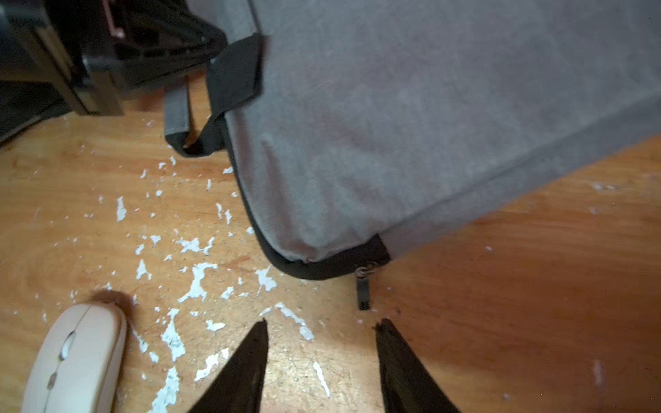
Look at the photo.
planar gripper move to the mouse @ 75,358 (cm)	left by 16.8, down by 6.6
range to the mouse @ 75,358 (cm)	15.4
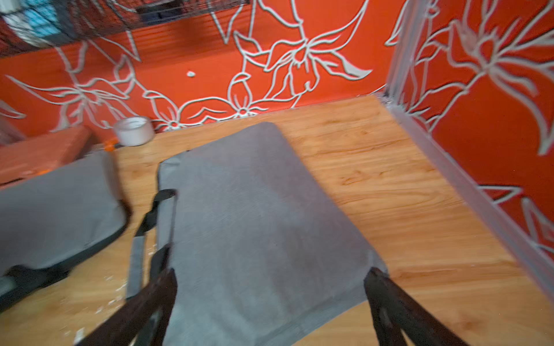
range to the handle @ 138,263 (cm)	34.7
